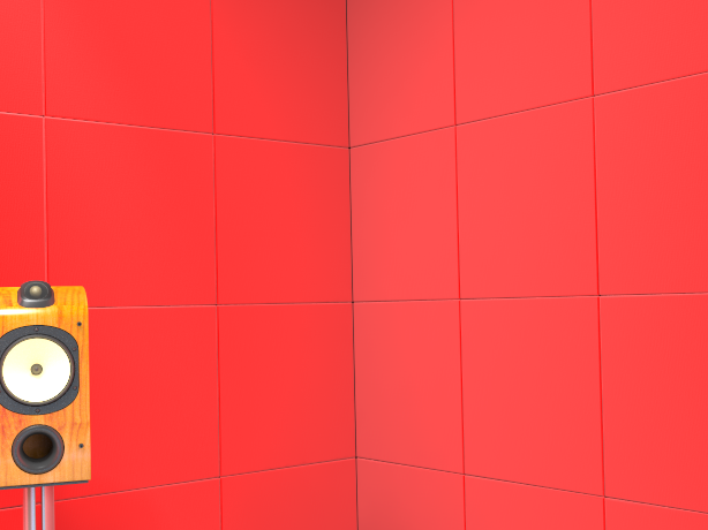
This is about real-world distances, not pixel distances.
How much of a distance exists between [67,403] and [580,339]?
1.24 meters

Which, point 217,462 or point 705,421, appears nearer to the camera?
point 705,421

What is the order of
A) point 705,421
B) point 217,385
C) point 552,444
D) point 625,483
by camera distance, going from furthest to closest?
point 217,385 → point 552,444 → point 625,483 → point 705,421

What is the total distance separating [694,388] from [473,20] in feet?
3.99

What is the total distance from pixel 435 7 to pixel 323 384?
120 cm

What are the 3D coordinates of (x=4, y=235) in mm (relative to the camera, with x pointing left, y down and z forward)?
(881, -74, 2633)

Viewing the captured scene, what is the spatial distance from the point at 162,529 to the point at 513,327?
1123mm

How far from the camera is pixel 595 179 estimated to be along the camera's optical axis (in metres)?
2.53

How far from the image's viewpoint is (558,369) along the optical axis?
2.62 metres

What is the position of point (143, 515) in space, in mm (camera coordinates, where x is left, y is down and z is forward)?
(575, 688, 2826)

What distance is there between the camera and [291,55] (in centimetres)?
320

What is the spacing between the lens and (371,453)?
322 cm

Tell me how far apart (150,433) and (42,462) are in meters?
0.74

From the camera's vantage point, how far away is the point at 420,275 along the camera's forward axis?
9.99 ft

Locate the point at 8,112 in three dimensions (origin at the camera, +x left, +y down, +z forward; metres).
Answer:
(0.88, -0.39, 2.66)

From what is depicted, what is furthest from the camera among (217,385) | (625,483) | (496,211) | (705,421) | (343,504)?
(343,504)

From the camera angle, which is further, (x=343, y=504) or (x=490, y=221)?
(x=343, y=504)

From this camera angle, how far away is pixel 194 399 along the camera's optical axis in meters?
2.94

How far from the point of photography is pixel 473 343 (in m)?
2.86

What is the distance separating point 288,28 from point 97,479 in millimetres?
1462

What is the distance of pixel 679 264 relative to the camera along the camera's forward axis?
91.7 inches

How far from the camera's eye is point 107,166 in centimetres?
281
